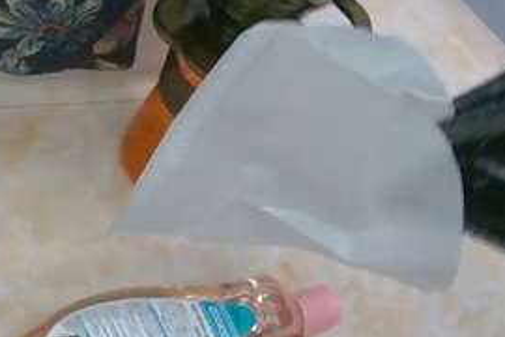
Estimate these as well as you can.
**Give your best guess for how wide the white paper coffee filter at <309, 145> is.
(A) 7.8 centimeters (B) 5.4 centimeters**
A

